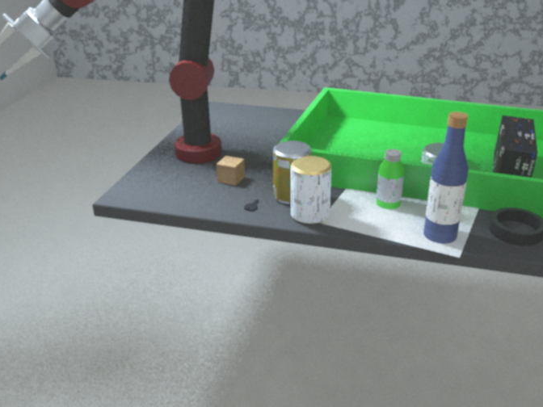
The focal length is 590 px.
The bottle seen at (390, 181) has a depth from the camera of 111.0 centimetres.
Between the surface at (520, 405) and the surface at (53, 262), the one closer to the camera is the surface at (520, 405).
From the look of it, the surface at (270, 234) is 109.9 centimetres from the camera.
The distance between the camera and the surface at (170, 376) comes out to 177.9 centimetres.
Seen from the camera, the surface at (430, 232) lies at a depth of 103.7 centimetres.
